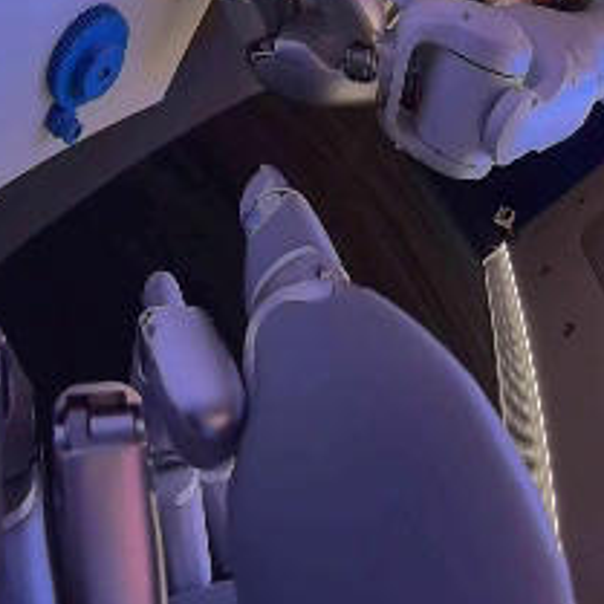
### Which of the spot at (423, 180) and the spot at (117, 65) is at the greater distance from the camera?
spot at (423, 180)

### what's the real distance the spot at (484, 270) to the spot at (117, 65)
Give it in meters.
3.14

### If you measured from the camera, would the spot at (573, 365) or the spot at (495, 316) be closer?
spot at (573, 365)

### how far away is the spot at (423, 180) from the spot at (573, 365)
Give it in meters.
1.47

### camera to the spot at (117, 4) distance pls
Give it in meters.
0.21

### Which lies at the greater depth: the spot at (484, 270) or the spot at (377, 206)?
spot at (484, 270)

